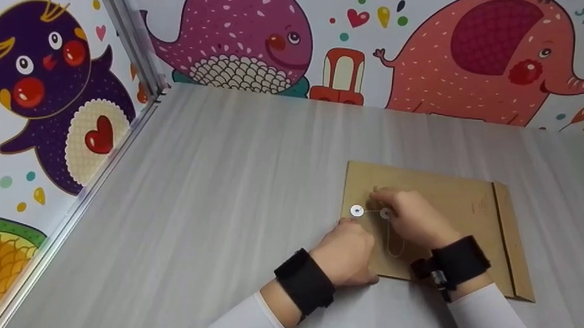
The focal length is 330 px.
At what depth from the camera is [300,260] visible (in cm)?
45.0

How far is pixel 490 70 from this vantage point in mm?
667

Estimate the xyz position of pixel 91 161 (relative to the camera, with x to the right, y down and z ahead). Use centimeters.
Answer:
(-42.1, -0.6, 74.4)

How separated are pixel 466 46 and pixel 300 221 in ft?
1.622

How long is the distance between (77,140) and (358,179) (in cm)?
56.5

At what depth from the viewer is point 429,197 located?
62.4 cm

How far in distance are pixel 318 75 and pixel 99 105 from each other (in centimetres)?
47.7

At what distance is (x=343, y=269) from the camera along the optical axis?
1.471ft

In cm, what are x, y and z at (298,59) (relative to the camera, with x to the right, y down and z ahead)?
(1.6, -24.1, 74.9)

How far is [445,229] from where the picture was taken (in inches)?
18.57

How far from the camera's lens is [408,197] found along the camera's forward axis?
20.31 inches

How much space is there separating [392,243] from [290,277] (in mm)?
229

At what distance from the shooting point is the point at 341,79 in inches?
30.15

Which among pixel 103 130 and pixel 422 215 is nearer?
pixel 422 215

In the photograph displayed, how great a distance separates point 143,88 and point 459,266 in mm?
813

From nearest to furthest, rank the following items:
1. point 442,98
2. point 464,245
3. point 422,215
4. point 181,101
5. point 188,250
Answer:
point 464,245
point 422,215
point 188,250
point 442,98
point 181,101

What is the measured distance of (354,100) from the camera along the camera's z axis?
79.9 centimetres

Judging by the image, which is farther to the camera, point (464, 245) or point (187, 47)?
point (187, 47)

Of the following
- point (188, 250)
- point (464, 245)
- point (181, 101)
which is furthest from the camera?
point (181, 101)

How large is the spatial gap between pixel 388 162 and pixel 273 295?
0.390 m

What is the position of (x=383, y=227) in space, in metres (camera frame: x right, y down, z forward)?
(0.169, 0.116, 0.588)

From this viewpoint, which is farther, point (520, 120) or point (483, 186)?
point (520, 120)

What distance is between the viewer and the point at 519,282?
517 millimetres
